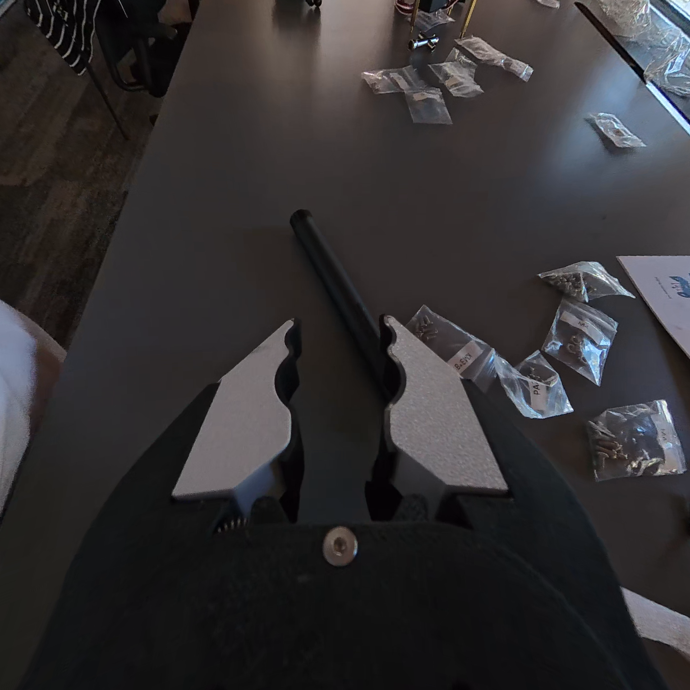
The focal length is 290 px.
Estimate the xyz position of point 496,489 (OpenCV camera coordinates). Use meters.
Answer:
(0.033, 0.031, 0.063)

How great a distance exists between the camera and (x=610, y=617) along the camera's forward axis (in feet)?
0.149

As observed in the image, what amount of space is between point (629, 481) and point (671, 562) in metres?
0.037

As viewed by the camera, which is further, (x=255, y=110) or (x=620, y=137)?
(x=620, y=137)

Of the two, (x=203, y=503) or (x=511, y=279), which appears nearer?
(x=203, y=503)

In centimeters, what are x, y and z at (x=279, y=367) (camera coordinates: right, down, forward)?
(-2.3, 0.8, 10.0)

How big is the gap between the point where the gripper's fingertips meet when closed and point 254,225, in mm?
110

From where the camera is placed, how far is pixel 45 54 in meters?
1.990

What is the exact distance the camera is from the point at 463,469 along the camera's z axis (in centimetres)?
6.7

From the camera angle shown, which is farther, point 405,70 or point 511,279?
point 405,70

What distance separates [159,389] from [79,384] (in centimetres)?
3.9

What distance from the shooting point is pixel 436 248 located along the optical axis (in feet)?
0.718

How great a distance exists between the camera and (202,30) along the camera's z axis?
0.313 meters

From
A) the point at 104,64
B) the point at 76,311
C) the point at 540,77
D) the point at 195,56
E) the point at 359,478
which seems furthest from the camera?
the point at 104,64

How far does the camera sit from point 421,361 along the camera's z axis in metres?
0.102

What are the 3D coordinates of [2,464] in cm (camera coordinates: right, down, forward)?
(-14.8, 5.1, 12.5)

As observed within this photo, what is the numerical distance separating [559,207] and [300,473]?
30.4 centimetres

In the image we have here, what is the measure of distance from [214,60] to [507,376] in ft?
1.301

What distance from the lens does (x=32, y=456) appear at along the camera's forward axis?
13.3 cm

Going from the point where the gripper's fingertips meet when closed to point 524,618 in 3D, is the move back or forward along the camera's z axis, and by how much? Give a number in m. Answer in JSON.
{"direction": "back", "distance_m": 0.111}

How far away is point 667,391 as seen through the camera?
18.8 cm

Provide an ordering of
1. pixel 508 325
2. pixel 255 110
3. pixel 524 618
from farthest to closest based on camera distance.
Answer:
pixel 255 110 > pixel 508 325 > pixel 524 618

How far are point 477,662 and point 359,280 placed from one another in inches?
7.12

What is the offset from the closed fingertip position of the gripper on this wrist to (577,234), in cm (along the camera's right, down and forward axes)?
(19.8, -8.1, 9.2)

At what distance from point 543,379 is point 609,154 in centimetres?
29.8

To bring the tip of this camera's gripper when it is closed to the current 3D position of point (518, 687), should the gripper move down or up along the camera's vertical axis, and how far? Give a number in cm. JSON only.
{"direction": "down", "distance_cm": 5.7}

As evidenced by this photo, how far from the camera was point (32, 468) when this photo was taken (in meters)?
0.131
